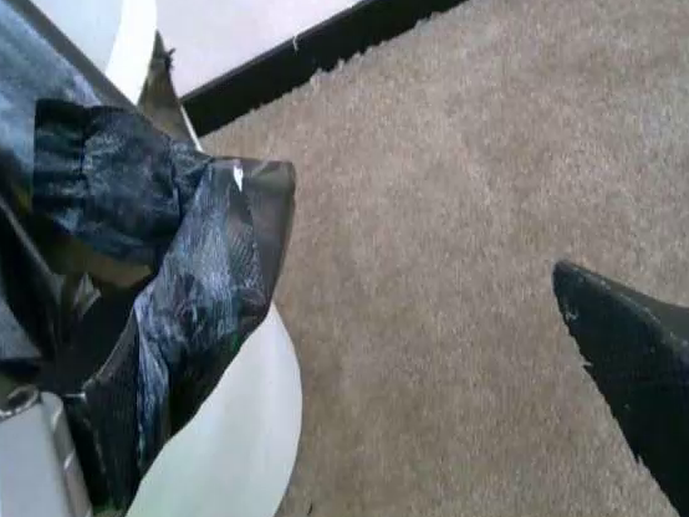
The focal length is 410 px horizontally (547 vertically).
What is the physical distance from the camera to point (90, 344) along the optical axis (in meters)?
0.080

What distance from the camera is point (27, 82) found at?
0.300ft

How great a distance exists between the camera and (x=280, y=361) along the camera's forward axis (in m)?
0.310

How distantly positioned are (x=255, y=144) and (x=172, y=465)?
1.236ft

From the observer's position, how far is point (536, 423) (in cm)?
30.3

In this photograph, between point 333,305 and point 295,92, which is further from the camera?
point 295,92

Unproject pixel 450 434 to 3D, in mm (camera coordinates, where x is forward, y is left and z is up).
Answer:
(316, -83, -102)

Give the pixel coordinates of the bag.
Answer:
(171, 280)

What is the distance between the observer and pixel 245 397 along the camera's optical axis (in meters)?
0.253

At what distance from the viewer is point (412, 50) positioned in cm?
52.0

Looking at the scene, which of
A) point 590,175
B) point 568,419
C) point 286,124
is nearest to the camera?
point 568,419

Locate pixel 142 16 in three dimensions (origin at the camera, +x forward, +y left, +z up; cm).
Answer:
(15.0, 7.7, 6.9)

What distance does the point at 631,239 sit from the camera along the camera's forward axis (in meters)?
0.338

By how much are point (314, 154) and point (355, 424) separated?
25.3 centimetres

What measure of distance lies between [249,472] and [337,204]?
0.243 m

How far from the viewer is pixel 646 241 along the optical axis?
1.092 ft

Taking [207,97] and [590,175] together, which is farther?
[207,97]

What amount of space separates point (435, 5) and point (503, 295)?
1.071 ft

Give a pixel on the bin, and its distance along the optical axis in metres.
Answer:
[233,434], 0.244 metres
